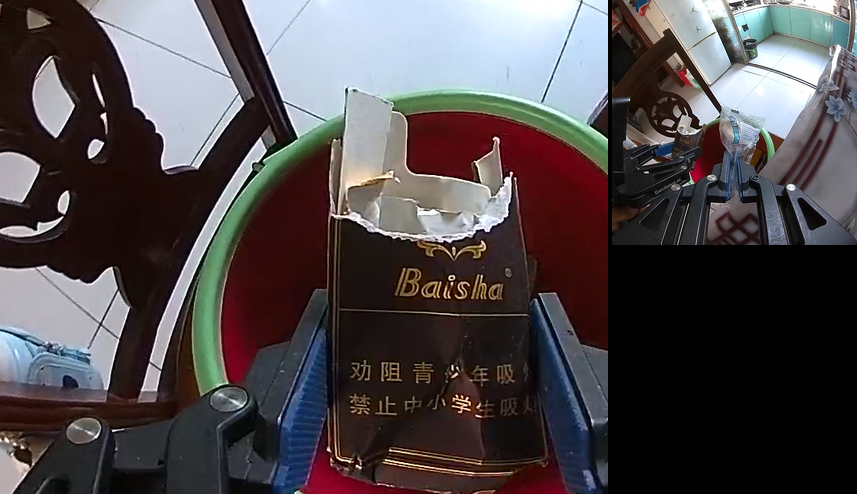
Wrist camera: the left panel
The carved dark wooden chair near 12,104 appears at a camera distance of 252 millimeters.
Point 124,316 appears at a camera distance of 958 millimeters.
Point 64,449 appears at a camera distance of 74 millimeters.
